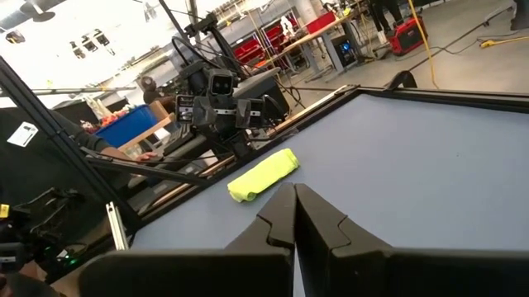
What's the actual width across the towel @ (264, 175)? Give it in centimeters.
5.4cm.
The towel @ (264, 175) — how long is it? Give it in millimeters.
159mm.
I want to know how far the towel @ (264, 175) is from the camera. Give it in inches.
21.8in.
